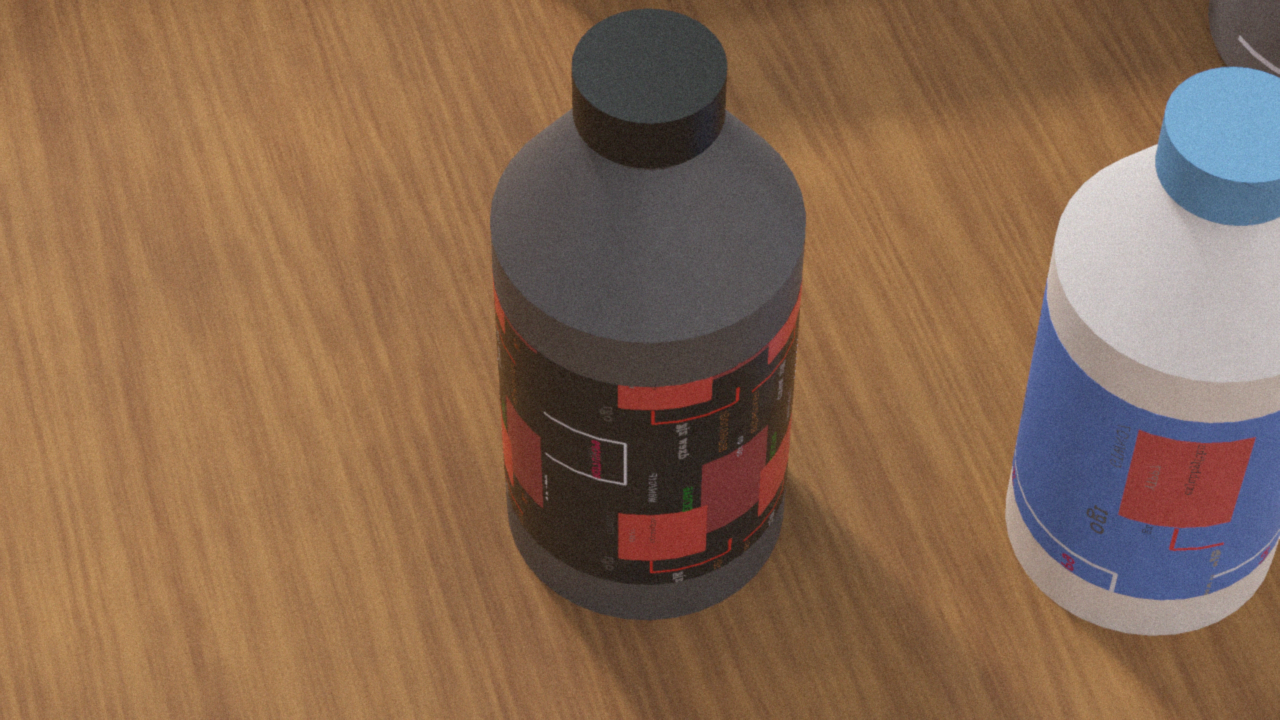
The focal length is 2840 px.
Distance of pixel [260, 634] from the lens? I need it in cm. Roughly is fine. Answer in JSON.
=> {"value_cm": 64}
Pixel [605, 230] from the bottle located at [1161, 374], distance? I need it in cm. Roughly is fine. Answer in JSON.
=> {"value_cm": 12}
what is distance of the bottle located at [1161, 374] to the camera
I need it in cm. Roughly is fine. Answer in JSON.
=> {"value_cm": 57}
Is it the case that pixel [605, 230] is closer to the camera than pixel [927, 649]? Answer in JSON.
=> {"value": true}
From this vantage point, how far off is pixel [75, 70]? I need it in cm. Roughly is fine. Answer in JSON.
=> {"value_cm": 75}
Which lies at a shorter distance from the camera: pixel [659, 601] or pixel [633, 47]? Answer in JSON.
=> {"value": "pixel [633, 47]"}
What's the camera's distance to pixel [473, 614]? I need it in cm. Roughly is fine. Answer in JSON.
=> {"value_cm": 65}
